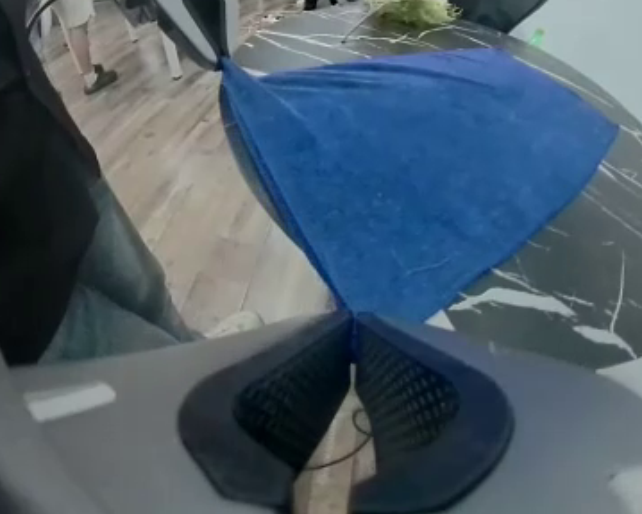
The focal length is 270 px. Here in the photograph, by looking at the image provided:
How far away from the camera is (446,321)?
14.6 centimetres

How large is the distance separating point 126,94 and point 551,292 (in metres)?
2.264

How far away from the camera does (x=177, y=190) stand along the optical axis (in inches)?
42.55

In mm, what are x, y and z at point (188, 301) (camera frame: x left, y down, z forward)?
(427, 156, 875)

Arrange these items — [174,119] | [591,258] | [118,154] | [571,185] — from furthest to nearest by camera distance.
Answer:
1. [174,119]
2. [118,154]
3. [571,185]
4. [591,258]

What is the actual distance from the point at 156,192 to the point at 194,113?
0.587 meters

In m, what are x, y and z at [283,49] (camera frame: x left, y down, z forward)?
(0.063, -0.283, 0.305)

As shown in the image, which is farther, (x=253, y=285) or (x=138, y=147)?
(x=138, y=147)

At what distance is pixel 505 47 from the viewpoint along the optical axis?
1.259 ft

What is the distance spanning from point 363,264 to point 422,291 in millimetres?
38

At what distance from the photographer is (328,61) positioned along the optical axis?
28.8cm

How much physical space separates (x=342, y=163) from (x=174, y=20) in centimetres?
21.7

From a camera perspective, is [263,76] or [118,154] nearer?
[263,76]

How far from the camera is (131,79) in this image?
5.046 feet

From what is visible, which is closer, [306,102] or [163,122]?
[306,102]

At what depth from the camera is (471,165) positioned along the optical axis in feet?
0.654

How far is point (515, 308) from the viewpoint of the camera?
0.480 feet

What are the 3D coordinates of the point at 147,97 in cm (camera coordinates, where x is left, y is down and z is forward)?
(117.3, -94.6, 142.3)

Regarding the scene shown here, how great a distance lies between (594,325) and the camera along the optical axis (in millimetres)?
136

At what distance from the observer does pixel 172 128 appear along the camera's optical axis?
1274mm

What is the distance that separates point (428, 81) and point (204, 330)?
87.3cm

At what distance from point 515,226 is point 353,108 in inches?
7.21

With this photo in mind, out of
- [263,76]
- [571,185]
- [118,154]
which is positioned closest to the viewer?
[571,185]
